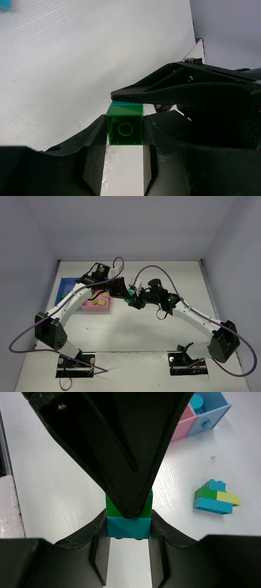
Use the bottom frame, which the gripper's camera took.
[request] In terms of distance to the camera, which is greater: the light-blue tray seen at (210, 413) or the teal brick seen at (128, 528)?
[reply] the light-blue tray
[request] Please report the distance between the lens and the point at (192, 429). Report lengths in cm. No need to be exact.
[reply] roughly 34 centimetres
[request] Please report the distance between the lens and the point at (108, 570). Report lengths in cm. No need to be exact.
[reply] roughly 31 centimetres
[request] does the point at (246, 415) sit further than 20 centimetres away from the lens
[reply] yes
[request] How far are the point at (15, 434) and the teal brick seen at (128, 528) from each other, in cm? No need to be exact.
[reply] roughly 42 centimetres
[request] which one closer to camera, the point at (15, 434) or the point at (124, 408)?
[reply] the point at (124, 408)
